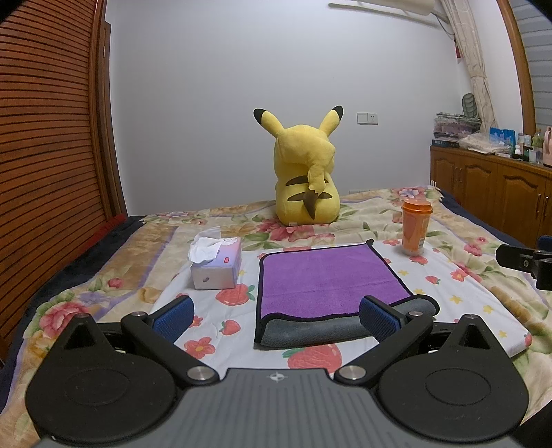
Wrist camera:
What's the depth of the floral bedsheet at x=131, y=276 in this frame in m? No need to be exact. 0.60 meters.
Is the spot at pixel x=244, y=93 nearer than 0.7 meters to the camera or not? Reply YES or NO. NO.
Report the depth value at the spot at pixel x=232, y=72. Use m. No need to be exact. 1.56 meters.
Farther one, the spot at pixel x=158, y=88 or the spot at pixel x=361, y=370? The spot at pixel x=158, y=88.
